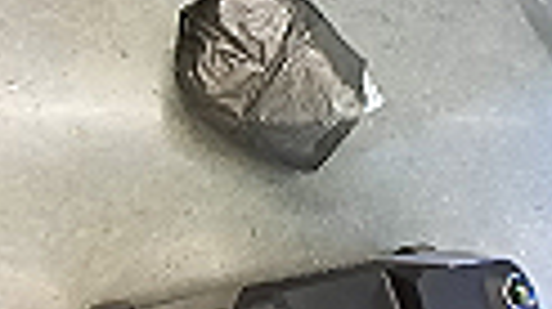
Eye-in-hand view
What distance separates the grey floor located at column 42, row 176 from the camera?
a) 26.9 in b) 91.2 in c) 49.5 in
a
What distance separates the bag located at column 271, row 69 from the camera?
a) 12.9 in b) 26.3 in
b
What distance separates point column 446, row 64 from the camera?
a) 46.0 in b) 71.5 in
a
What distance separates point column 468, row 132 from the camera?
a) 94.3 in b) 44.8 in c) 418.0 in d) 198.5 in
b
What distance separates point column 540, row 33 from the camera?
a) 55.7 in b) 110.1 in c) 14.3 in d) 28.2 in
a
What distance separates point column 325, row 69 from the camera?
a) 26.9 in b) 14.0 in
a
